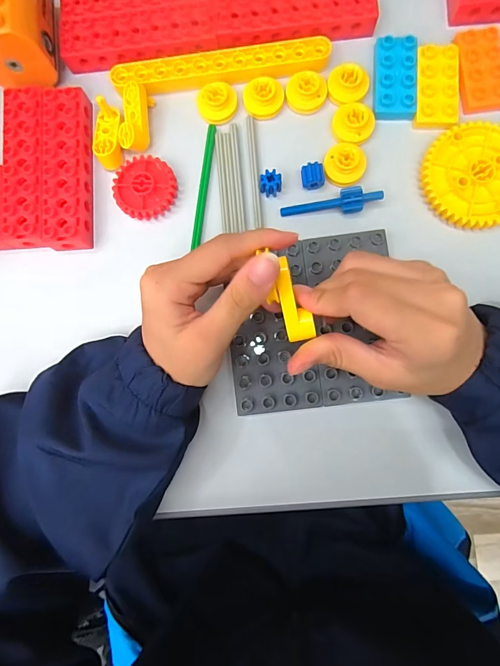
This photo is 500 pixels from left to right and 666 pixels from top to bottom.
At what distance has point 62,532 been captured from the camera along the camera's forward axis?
234 millimetres

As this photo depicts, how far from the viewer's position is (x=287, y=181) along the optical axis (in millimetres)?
297

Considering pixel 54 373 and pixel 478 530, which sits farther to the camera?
pixel 478 530

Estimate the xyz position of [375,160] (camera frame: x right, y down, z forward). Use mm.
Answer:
(99, -137, 294)

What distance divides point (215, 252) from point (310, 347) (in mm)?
76

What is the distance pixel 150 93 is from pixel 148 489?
11.97 inches

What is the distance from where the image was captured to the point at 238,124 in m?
0.303

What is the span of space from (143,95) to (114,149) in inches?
1.85

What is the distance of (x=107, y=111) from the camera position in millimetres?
298

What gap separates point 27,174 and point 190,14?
18.1 centimetres

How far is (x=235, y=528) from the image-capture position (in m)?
0.423

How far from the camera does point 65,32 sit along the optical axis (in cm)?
29.9

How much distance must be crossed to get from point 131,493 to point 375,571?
254 mm

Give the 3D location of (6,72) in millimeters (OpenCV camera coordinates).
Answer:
(-193, -207, 294)

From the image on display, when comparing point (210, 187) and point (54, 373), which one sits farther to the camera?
point (210, 187)

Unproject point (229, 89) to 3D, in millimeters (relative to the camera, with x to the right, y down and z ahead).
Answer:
(-17, -195, 298)

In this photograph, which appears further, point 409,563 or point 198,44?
point 409,563

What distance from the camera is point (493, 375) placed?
8.33 inches

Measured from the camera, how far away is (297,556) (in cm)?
38.6

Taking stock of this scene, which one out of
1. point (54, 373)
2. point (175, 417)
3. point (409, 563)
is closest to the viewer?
point (175, 417)

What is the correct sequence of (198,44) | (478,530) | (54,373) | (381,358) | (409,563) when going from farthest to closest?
(478,530) → (409,563) → (198,44) → (54,373) → (381,358)

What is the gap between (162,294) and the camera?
0.666ft

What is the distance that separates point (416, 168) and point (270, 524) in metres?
0.386
